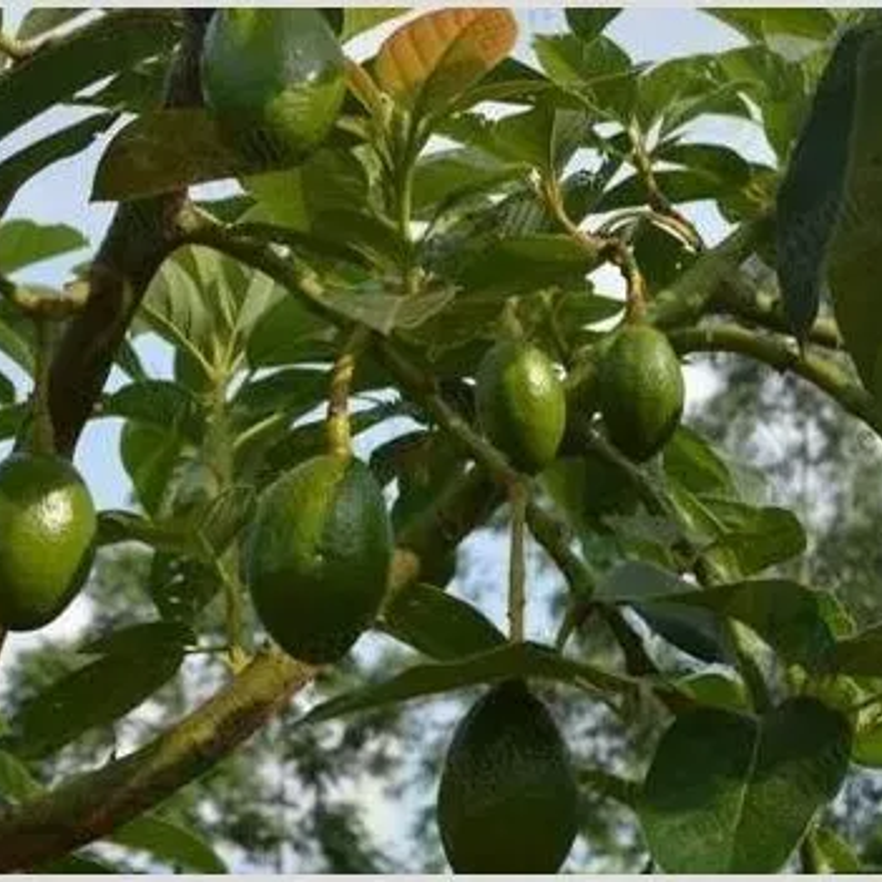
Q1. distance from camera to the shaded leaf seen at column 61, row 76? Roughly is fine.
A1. Depth: 2.0m.

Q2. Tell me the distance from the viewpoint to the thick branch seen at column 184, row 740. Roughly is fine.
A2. It's roughly 1.9m from the lens.

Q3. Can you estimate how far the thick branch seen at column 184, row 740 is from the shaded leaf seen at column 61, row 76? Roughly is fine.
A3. The distance is about 0.4m.

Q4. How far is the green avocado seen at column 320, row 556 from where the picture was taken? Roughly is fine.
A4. Its depth is about 1.8m.

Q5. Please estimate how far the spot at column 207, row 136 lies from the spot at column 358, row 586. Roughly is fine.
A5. Approximately 0.2m.

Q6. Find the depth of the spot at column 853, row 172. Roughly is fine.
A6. Somewhere near 1.8m.

